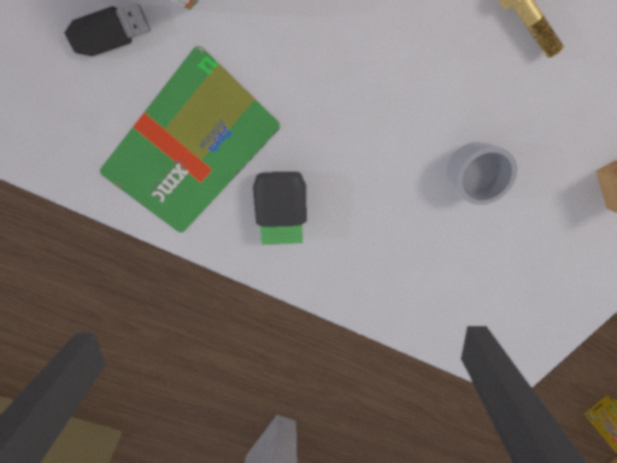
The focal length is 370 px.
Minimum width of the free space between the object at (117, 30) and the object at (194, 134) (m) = 0.02 m
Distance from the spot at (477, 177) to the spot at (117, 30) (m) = 0.19 m
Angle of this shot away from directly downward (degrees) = 26 degrees
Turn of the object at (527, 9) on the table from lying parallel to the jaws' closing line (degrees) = 44 degrees
